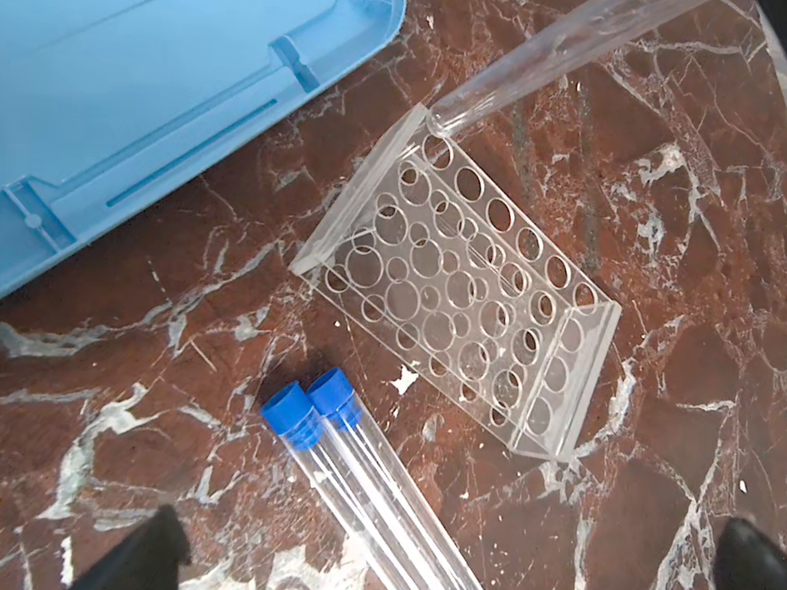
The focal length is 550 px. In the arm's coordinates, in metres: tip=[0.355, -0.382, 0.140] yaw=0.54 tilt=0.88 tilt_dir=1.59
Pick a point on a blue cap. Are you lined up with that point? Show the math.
Blue cap: at (330, 392)
Where the gripper would land if it went straight down: (256, 477)
Error right in the image ≈ 0.021 m
Error up in the image ≈ 0.027 m
Image right, in the arm's axes = (cos(yaw), sin(yaw)) = (cos(0.54), sin(0.54)) = (0.858, 0.514)
Image up, in the arm's axes = (-sin(yaw), cos(yaw)) = (-0.514, 0.858)
Move = error right * image right + error up * image up = 0.021 * (0.858, 0.514) + 0.027 * (-0.514, 0.858) = (0.004, 0.034) m
New position = tip + move = (0.355, -0.382) + (0.004, 0.034) = (0.359, -0.348) m
Distance to move = sqrt(0.004^2 + 0.034^2) = 0.034 m
Lined up (within 0.02 m)? 0.034 >= 0.02, so no
